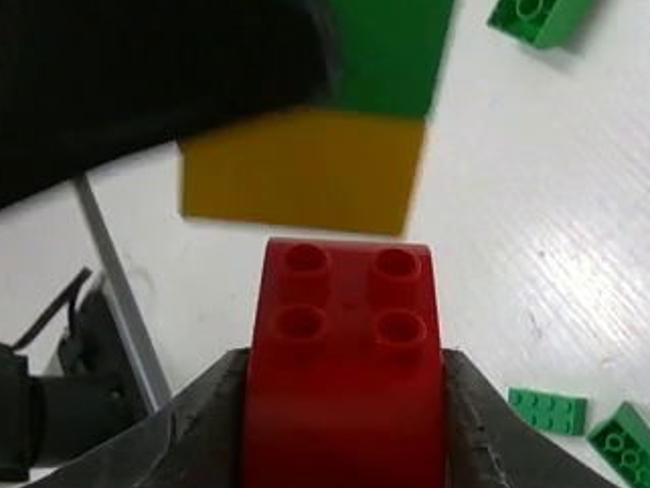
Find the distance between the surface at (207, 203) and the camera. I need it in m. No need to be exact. 0.10 metres from the camera.
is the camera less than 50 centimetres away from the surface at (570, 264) yes
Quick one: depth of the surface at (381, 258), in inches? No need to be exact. Somewhere near 6 inches.
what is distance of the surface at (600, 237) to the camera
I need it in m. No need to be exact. Maybe 0.32 metres.
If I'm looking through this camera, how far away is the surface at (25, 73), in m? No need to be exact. The surface at (25, 73) sits about 0.08 metres away.
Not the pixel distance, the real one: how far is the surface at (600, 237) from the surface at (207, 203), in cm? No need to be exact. About 25 centimetres, straight-line.
